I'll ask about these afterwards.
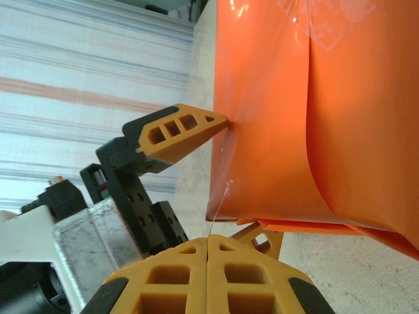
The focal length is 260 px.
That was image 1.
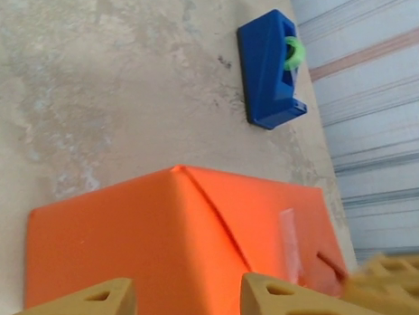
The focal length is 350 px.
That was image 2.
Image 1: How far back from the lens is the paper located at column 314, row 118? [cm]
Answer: 9.1 cm
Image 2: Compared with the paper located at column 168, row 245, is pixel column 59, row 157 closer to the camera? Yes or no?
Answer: no
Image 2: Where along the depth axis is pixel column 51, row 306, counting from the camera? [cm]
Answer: 7.2 cm
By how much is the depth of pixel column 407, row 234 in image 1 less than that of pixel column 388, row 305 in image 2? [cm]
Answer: 8.1 cm
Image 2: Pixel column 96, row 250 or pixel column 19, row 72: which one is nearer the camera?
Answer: pixel column 96, row 250
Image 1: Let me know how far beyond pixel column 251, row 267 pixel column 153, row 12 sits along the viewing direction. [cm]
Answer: 64.6 cm
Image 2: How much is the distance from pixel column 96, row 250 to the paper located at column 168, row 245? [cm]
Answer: 5.1 cm
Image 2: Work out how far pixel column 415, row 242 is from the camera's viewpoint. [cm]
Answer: 73.8 cm
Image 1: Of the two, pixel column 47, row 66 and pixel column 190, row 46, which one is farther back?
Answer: pixel column 190, row 46
